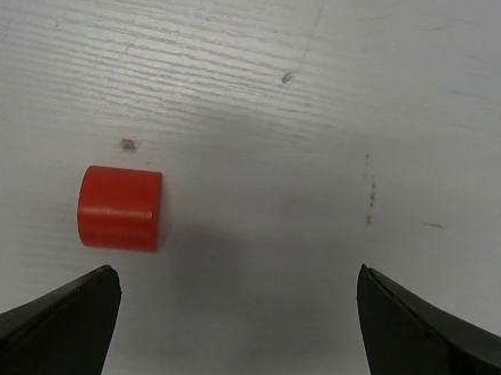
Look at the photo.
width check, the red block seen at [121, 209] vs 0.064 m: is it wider No.
